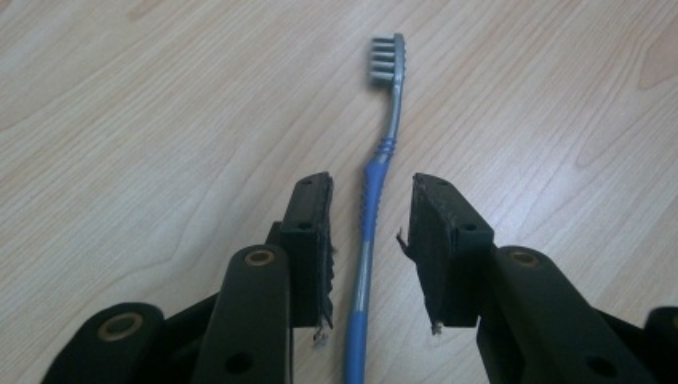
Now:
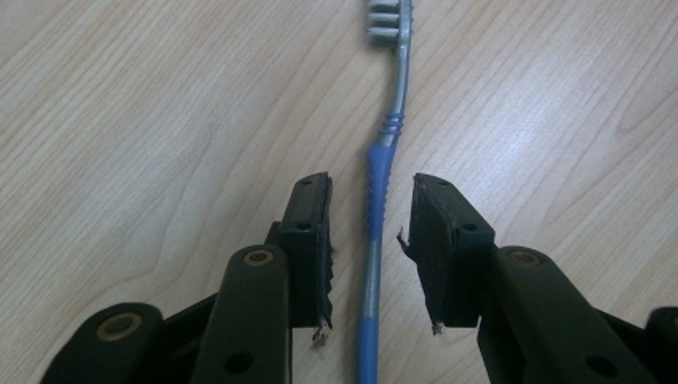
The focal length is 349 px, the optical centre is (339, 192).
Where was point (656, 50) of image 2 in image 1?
[601, 104]
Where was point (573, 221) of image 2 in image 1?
[542, 240]
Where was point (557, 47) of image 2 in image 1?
[522, 96]
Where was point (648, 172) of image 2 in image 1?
[604, 201]
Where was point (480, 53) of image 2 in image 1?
[460, 98]
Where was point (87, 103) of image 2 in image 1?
[137, 116]
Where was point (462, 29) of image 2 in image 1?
[445, 79]
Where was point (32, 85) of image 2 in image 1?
[97, 100]
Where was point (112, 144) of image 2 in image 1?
[152, 150]
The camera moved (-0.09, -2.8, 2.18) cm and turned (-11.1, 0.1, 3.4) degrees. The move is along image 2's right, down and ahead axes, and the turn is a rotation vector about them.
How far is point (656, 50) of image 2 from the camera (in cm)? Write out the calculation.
Match in image 1: (601, 104)
Lens distortion: small
Without the rotation = (601, 104) rotated by (11.1, -0.1, -3.4) degrees = (612, 10)
Disparity in x = 612 - 656 = -44 px
Pixels from centre = 612 - 339 = 273 px
Depth = (focal length * move right - pixels from centre * move ahead) / disparity = (349 * (-0.09) - 273 * 2.18) / (-44) = (-31.41 - 595.14) / (-44) = -626.55 / (-44) = 14.2 cm
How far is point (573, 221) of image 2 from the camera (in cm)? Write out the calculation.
Match in image 1: (542, 240)
Lens distortion: small
Without the rotation = (542, 240) rotated by (11.1, -0.1, -3.4) degrees = (541, 160)
Disparity in y = 160 - 221 = -61 px
Pixels from centre = 160 - 192 = -32 px
Depth = (focal length * move down - pixels from centre * move ahead) / disparity = (349 * (-2.8) - (-32) * 2.18) / (-61) = (-977.2 - (-69.76)) / (-61) = -907.44 / (-61) = 14.9 cm
